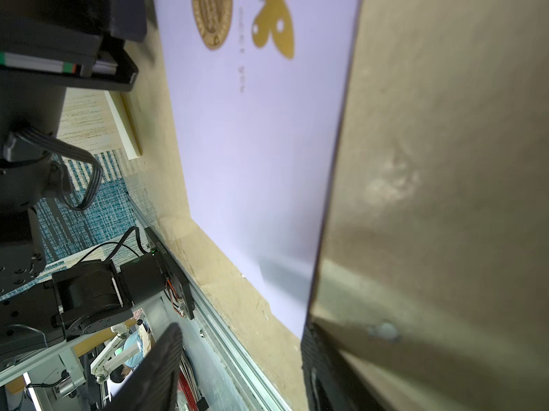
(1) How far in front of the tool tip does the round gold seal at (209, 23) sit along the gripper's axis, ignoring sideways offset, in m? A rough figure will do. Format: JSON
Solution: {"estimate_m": 0.04}
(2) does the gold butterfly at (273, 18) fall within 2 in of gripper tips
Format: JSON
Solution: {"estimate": false}
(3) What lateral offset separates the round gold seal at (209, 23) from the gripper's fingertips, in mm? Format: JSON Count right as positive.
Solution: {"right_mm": -13}
